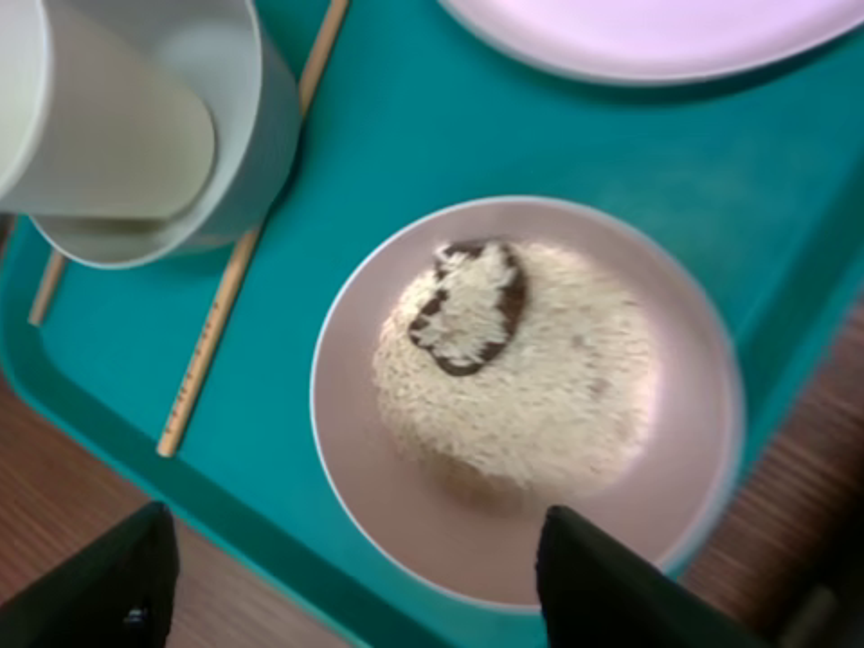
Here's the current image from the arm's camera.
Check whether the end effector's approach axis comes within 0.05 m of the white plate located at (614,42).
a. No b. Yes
a.
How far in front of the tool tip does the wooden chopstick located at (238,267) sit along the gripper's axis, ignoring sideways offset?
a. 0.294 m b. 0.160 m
b.
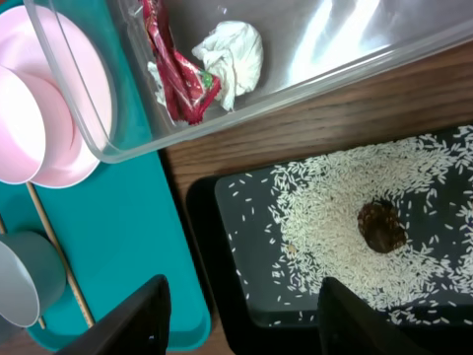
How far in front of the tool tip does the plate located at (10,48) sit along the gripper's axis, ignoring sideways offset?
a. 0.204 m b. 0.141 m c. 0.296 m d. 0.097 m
c.
